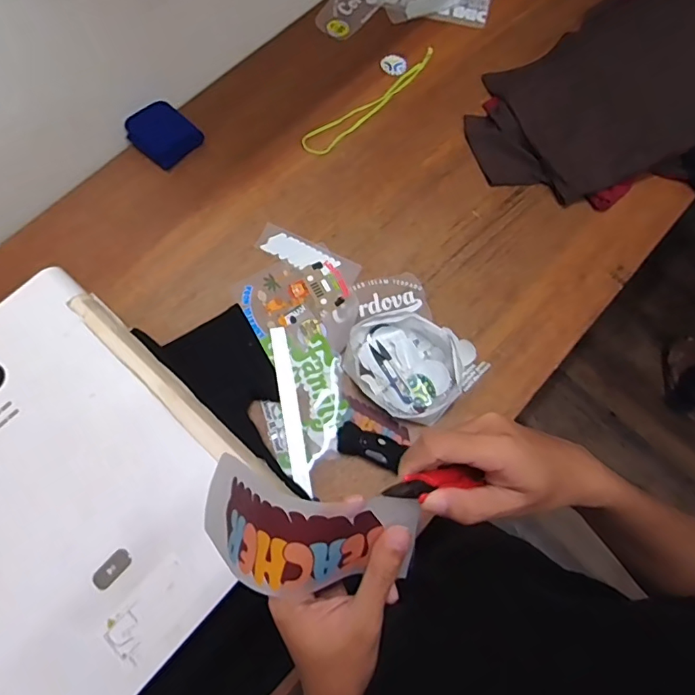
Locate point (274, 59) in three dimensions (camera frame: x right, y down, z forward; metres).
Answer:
(-0.159, -0.622, 1.061)

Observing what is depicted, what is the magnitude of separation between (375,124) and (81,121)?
56.2 cm

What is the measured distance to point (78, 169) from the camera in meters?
0.96

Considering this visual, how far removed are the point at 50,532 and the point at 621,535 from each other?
61.0 cm

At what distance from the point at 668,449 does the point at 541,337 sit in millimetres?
1102

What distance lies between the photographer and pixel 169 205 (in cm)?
94.7

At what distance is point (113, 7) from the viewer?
839 mm

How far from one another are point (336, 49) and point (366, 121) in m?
0.23

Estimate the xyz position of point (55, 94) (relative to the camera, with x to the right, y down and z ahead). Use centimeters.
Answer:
(-51.7, -44.8, 86.1)

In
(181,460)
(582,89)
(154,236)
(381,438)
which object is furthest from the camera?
(582,89)

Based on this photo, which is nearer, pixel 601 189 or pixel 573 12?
pixel 601 189

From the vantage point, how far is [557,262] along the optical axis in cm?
94.8

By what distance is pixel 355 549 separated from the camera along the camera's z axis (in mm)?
307

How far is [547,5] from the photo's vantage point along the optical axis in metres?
1.09

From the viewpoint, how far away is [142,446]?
2.044 feet

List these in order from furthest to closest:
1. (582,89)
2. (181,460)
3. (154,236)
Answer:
1. (582,89)
2. (154,236)
3. (181,460)

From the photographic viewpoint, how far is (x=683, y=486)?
163.3cm

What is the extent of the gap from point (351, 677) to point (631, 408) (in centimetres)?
168.3

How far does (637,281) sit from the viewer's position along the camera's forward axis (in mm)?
1763

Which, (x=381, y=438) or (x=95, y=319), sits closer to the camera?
(x=95, y=319)

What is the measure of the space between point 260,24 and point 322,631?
1.15m

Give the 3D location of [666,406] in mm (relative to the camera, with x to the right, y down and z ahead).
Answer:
(1075, 200, 1689)

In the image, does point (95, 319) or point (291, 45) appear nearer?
point (95, 319)
